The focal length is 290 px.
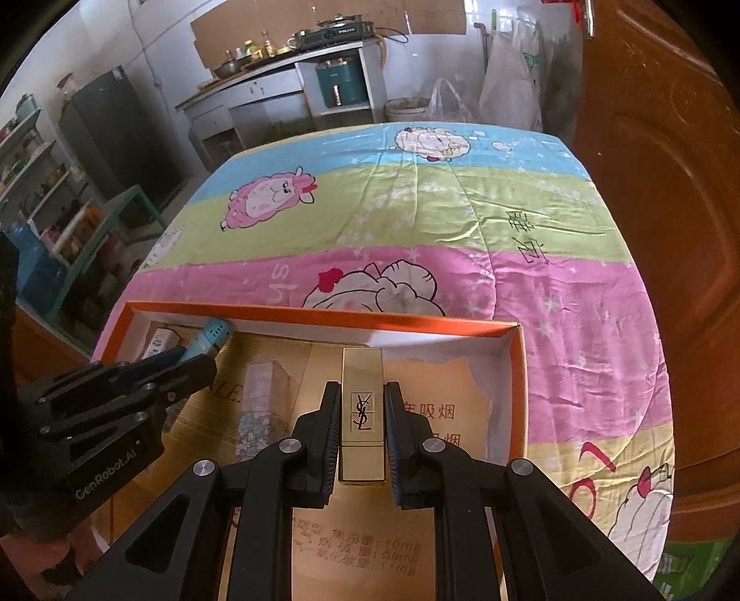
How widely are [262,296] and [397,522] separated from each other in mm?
170

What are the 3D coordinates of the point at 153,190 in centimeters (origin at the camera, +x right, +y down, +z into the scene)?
(-185.3, -111.4, 181.5)

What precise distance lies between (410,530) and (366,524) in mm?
21

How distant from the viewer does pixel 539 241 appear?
18.3 cm

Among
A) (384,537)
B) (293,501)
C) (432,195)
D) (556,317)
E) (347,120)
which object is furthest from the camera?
(347,120)

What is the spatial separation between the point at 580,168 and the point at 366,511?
0.38 meters

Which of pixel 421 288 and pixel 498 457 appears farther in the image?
pixel 421 288

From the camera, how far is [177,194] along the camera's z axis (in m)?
2.00

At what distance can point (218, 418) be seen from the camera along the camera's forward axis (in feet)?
0.50

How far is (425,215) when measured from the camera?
215 mm

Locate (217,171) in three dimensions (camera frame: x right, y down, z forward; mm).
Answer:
(-247, -243, 386)

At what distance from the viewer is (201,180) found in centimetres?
200.2

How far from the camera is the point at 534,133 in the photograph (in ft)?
0.93

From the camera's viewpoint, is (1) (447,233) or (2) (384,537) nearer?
(2) (384,537)

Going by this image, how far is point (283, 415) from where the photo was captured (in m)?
0.14

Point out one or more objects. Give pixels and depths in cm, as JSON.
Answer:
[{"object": "gold YSL lipstick case", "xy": [362, 412], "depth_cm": 10.9}]

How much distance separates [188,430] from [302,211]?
209 millimetres

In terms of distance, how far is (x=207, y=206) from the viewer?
315mm
